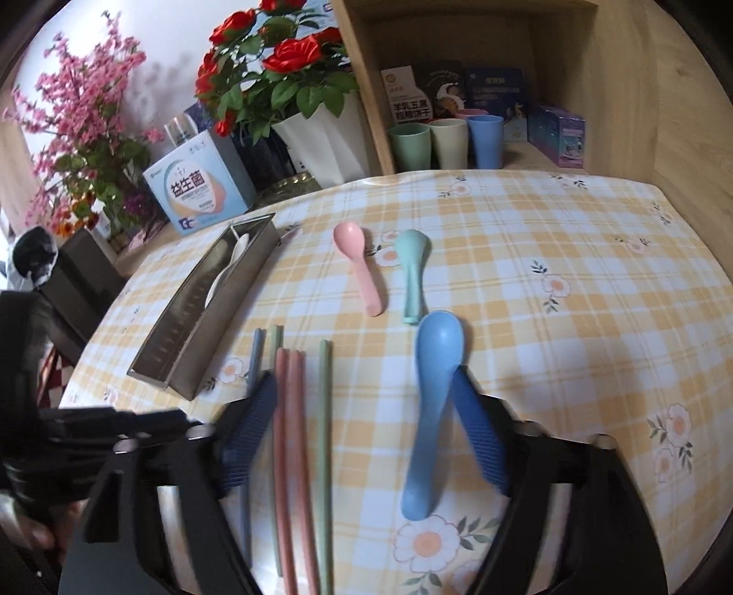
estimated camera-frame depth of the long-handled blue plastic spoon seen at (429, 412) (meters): 0.167
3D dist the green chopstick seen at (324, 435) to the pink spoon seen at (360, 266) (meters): 0.163
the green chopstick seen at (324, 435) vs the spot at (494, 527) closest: spot at (494, 527)
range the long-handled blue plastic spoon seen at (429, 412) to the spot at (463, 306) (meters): 0.107
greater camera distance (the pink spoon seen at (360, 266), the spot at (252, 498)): pink spoon seen at (360, 266)
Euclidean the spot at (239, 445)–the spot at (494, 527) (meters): 0.151
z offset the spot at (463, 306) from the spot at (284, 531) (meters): 0.096
